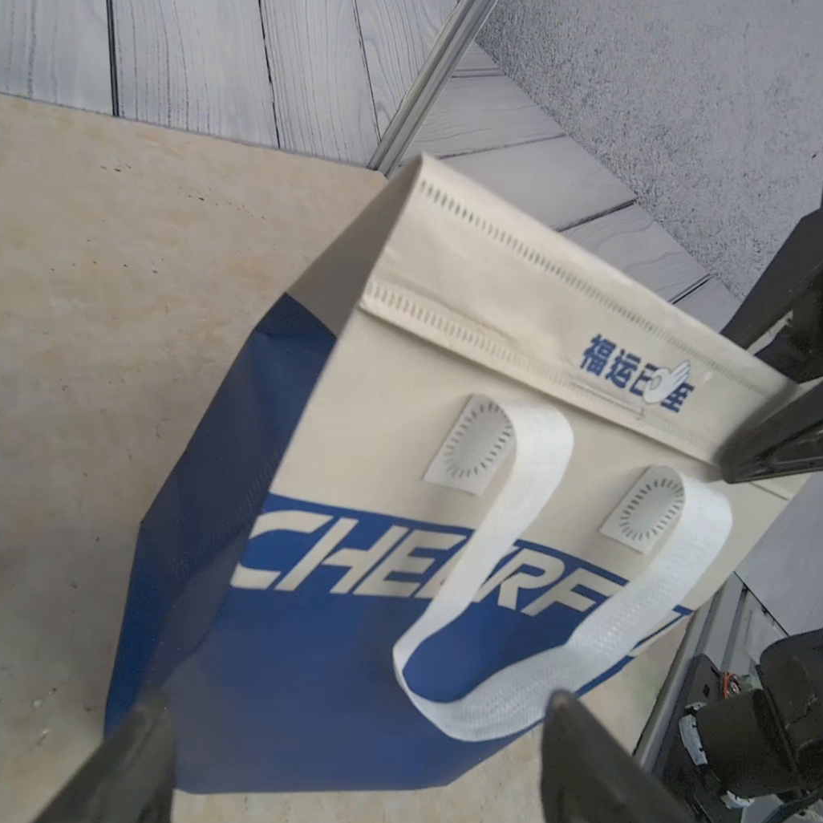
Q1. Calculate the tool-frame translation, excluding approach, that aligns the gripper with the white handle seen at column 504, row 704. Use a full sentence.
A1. The in-plane displacement from the gripper axis to the white handle seen at column 504, row 704 amounts to 0.062 m right and 0.108 m down.

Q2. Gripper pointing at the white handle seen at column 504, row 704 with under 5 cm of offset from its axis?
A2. no

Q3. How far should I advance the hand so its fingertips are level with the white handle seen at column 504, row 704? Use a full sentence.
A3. To be level with the white handle seen at column 504, row 704, the gripper must still advance 0.077 m.

